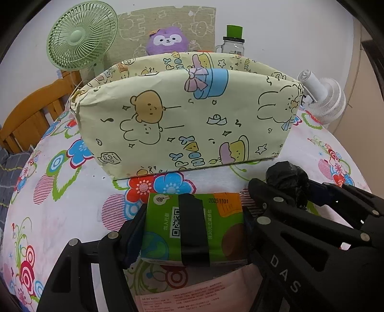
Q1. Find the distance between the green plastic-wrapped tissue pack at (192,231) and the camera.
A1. 9.2 cm

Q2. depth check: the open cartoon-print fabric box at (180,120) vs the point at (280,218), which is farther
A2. the open cartoon-print fabric box at (180,120)

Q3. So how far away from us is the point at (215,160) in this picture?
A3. 14.1 cm

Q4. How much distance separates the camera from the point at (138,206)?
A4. 12.7 cm

